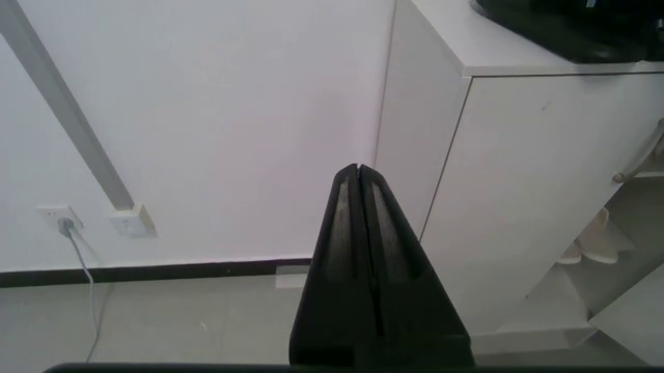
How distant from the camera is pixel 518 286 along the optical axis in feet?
2.110

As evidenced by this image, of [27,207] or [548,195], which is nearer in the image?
[548,195]

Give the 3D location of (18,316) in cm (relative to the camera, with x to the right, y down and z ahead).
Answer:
(-85.0, 34.0, 92.6)

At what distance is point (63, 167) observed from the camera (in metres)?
0.710

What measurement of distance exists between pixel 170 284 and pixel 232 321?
0.226 m

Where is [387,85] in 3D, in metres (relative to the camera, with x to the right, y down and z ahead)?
(0.109, -0.197, 0.616)

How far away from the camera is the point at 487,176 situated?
409 mm

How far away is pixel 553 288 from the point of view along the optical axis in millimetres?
876

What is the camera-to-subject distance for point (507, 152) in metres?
0.386

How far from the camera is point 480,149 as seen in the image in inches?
14.81

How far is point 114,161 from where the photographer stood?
0.711 m

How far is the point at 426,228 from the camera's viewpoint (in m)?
0.468

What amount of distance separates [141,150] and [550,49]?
71.3cm

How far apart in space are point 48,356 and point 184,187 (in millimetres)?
593

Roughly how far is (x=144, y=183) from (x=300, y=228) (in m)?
0.386

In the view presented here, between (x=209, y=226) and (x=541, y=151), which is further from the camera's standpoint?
(x=209, y=226)

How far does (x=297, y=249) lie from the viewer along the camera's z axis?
967 millimetres

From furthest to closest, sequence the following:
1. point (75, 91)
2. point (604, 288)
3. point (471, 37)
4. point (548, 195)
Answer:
point (604, 288) → point (75, 91) → point (548, 195) → point (471, 37)

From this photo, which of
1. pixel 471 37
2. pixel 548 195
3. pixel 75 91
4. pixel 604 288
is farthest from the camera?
pixel 604 288

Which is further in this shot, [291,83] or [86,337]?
[86,337]

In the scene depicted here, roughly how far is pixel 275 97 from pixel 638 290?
839 millimetres

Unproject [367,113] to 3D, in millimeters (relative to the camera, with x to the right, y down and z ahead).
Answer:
(80, -159, 677)

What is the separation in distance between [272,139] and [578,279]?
2.723 feet
